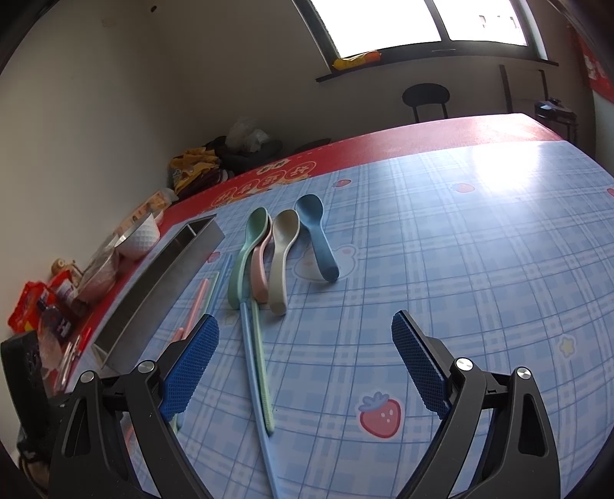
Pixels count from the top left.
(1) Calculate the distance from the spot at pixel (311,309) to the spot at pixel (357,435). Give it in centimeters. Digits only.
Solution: 10.9
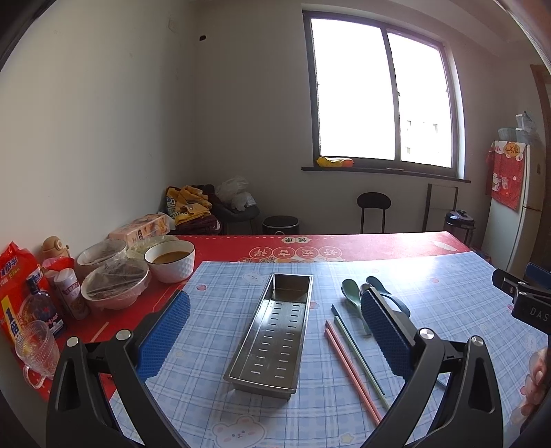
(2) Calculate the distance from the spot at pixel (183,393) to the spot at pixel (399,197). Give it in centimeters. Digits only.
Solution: 165.8
